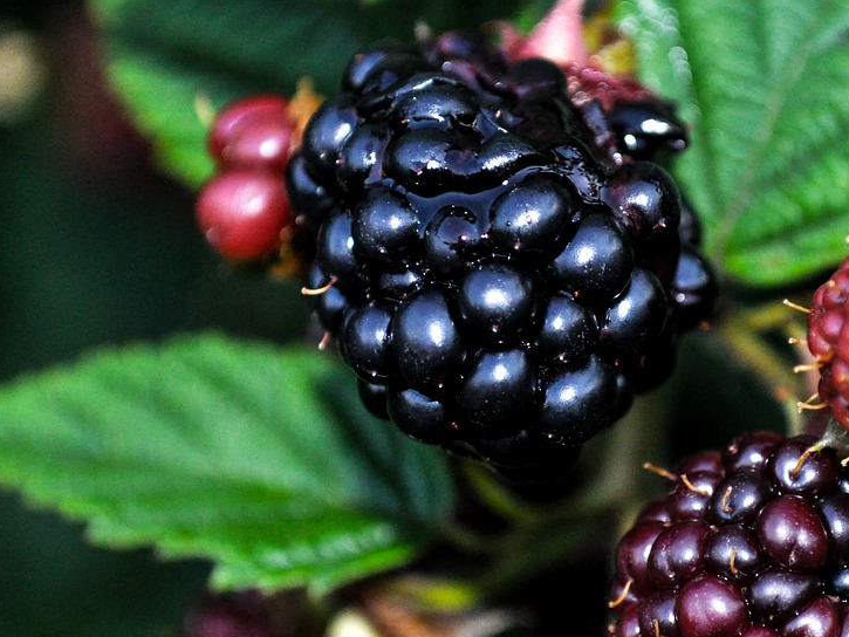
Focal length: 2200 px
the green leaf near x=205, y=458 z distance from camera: 5 inches
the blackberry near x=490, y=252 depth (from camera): 4 inches
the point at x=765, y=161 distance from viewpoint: 5 inches
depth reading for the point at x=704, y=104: 5 inches
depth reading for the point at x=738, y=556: 4 inches
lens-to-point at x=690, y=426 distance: 6 inches
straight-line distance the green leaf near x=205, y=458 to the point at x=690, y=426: 2 inches
